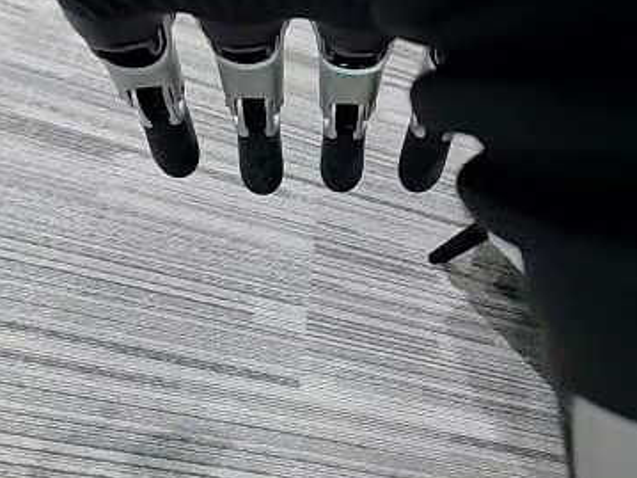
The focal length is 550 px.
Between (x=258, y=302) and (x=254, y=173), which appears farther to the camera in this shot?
(x=258, y=302)

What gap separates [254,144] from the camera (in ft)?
0.568

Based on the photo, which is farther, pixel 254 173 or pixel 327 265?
pixel 327 265

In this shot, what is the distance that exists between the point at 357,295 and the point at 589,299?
0.637 meters

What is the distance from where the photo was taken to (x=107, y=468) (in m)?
0.497

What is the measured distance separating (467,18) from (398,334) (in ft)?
2.125

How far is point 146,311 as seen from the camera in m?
0.589

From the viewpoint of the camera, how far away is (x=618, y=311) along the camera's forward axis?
62 mm

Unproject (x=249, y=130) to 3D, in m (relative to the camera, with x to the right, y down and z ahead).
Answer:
(-0.021, -0.032, 0.168)

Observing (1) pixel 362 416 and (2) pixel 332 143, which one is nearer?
(2) pixel 332 143

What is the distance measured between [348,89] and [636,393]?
111mm

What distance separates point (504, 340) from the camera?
2.438 feet

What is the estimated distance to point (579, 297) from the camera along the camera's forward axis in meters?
0.064

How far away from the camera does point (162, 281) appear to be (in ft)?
2.017

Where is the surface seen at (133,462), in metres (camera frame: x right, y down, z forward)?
(-0.177, 0.214, 0.507)

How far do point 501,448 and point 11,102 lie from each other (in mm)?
714

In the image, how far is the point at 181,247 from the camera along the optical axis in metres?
0.645

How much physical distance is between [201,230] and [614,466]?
625 mm

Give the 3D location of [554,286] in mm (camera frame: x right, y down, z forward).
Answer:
(28, 6, 67)

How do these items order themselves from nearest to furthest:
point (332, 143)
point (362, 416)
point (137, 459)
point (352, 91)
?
point (352, 91) → point (332, 143) → point (137, 459) → point (362, 416)

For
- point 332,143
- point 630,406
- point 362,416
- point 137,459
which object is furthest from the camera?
point 362,416

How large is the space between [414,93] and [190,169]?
4.35 inches

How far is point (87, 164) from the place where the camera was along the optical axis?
65.8cm
